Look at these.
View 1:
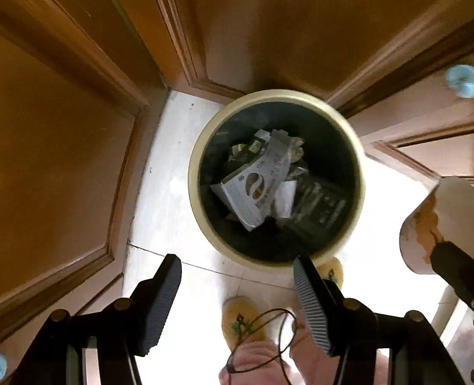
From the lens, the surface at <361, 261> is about 50.0 cm away.
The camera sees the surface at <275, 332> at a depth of 49.2 cm.
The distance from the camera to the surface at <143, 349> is 6.3 cm.
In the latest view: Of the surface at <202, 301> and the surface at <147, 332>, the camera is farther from the surface at <202, 301>.
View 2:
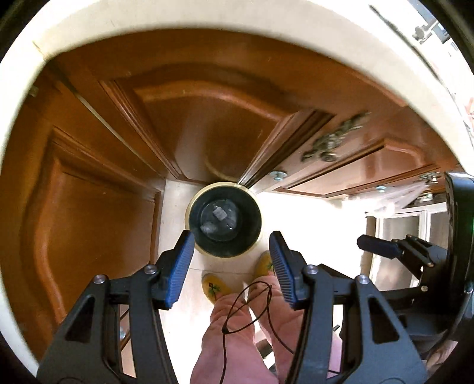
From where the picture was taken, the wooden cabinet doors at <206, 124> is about 21.8 cm away.
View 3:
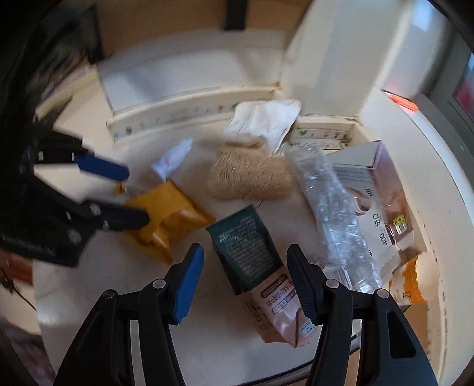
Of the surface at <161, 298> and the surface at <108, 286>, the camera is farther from the surface at <108, 286>.
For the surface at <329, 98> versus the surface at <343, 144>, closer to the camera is the surface at <329, 98>.
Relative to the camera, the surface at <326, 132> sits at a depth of 22.6 cm.
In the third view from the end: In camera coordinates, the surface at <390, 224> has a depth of 50.0 cm.
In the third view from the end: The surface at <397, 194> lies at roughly 49.2 cm from the camera.
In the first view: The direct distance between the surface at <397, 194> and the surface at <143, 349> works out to 61.7 cm.
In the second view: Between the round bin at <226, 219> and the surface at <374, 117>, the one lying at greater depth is the round bin at <226, 219>.
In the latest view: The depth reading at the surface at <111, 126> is 21.1 cm.
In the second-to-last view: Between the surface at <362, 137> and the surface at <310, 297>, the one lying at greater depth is the surface at <362, 137>.
